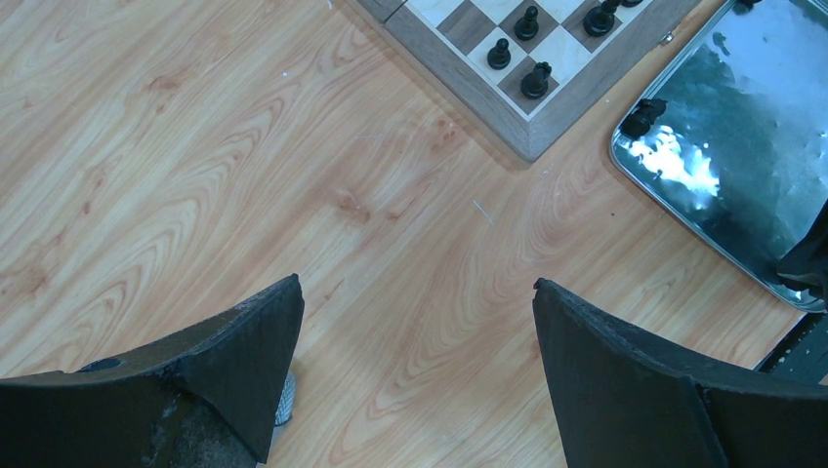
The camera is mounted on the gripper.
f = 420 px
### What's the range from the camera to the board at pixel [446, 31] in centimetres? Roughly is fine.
29 cm

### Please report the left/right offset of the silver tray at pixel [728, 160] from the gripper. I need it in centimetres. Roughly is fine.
right by 22 cm

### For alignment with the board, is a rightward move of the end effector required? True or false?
true

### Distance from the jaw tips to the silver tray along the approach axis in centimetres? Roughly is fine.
15 cm

